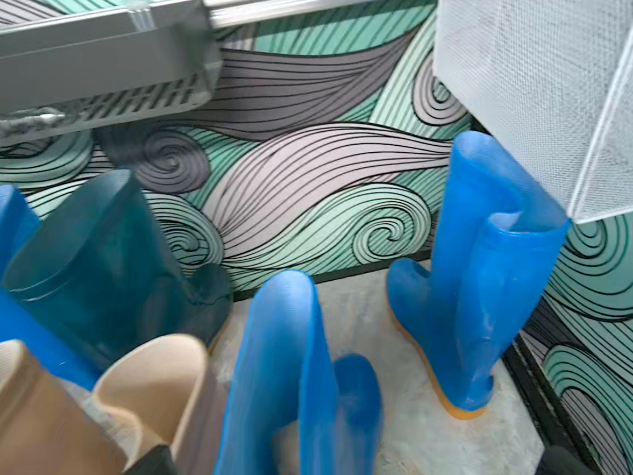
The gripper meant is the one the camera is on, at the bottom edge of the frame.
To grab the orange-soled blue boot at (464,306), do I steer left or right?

Right

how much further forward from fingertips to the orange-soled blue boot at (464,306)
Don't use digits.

Twenty-one centimetres

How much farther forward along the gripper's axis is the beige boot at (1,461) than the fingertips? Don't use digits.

Seven centimetres

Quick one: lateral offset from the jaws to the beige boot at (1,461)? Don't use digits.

Left by twenty centimetres

